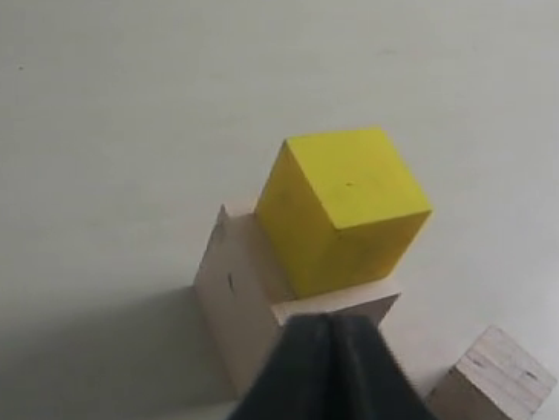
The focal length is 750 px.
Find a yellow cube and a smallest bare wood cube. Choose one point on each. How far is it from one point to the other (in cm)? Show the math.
Yellow cube: at (340, 210), depth: about 35.1 cm
Smallest bare wood cube: at (496, 387), depth: about 42.5 cm
Gap in the image plane: about 13.6 cm
Depth gap = 42.5 - 35.1 = 7.4 cm
Distance = sqrt(gap in the image plane^2 + depth gap^2) = sqrt(13.6^2 + 7.4^2) = 15.5 cm
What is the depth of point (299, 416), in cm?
8.5
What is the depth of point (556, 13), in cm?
90.6
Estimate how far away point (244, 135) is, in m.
0.577
